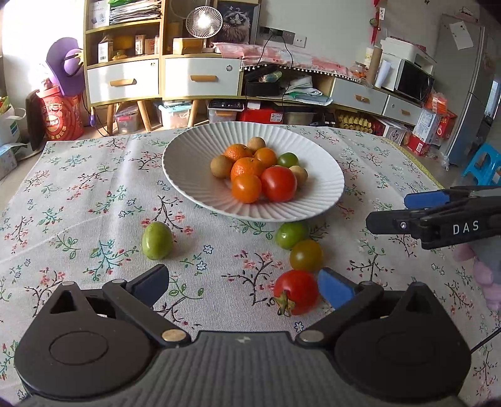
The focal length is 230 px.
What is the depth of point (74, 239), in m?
0.191
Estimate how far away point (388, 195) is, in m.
0.303
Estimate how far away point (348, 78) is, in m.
1.074
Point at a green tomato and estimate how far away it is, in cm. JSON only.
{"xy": [291, 235], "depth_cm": 20.8}
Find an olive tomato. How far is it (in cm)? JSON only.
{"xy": [306, 255], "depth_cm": 19.0}
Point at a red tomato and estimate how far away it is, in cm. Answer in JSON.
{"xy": [296, 292], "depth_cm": 15.7}
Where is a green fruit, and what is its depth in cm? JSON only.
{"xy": [157, 240], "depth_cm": 18.6}
